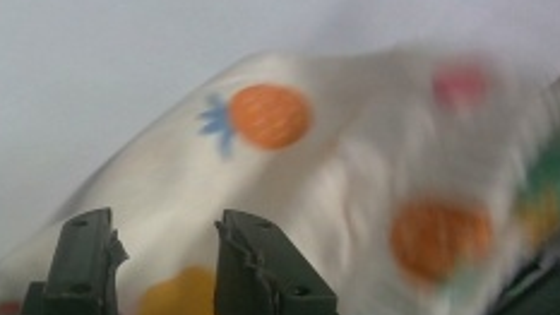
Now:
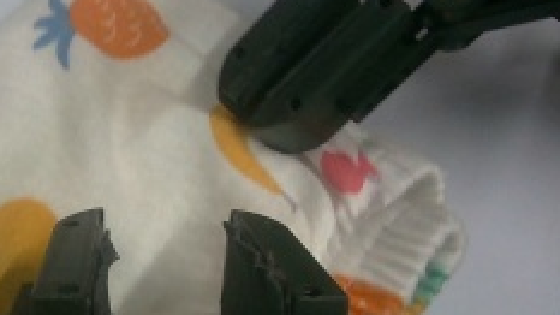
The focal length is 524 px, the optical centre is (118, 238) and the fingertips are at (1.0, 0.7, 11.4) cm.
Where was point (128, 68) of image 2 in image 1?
[275, 158]
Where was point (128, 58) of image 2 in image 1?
[276, 149]
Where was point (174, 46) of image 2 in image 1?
[316, 134]
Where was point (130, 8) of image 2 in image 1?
[281, 103]
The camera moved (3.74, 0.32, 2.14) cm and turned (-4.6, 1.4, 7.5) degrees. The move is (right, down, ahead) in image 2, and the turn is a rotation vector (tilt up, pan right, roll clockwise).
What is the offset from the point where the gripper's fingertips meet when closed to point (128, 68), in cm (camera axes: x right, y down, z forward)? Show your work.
Same point in image 1: (275, 158)
Lens distortion: small
Corrected for the turn = (275, 158) rotated by (4.6, -1.4, -7.5) degrees = (249, 96)
Parallax in x = 249 - 128 = 121 px
Pixels from centre = 249 - 118 = 131 px
Depth = (focal length * move right - pixels from centre * move ahead) / parallax = (524 * 3.74 - 131 * 2.14) / 121 = (1959.76 - 280.34) / 121 = 1679.42 / 121 = 13.9 cm
Right of the camera = (x - centre x) * depth / focal length = (128 - 118) * 13.9 / 524 = 0.3 cm
Down from the camera = (y - centre y) * depth / focal length = (68 - 238) * 13.9 / 524 = -4.5 cm
From the fingertips = (right, down, depth) - fingertips = (0.3, -4.5, 13.9) - (1.0, 0.7, 11.4) = (-0.7, -5.2, 2.5) cm
Between the fingers? no
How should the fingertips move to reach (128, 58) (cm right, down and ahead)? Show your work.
Same point in image 1: (276, 149)
Lens distortion: small
Corrected for the turn = (276, 149) rotated by (4.6, -1.4, -7.5) degrees = (249, 86)
Parallax in x = 249 - 128 = 121 px
Pixels from centre = 249 - 118 = 131 px
Depth = (focal length * move right - pixels from centre * move ahead) / parallax = (524 * 3.74 - 131 * 2.14) / 121 = (1959.76 - 280.34) / 121 = 1679.42 / 121 = 13.9 cm
Right of the camera = (x - centre x) * depth / focal length = (128 - 118) * 13.9 / 524 = 0.3 cm
Down from the camera = (y - centre y) * depth / focal length = (58 - 238) * 13.9 / 524 = -4.8 cm
From the fingertips = (right, down, depth) - fingertips = (0.3, -4.8, 13.9) - (1.0, 0.7, 11.4) = (-0.7, -5.5, 2.5) cm
Between the fingers? no
